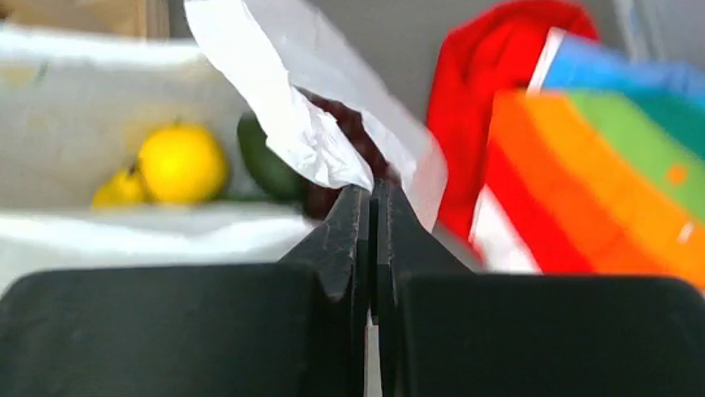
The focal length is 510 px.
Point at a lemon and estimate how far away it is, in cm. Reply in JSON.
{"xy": [181, 159], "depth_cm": 42.9}
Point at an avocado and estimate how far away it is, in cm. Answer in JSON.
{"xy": [264, 165], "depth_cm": 45.2}
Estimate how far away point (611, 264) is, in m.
0.376
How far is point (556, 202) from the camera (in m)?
0.392
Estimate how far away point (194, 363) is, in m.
0.031
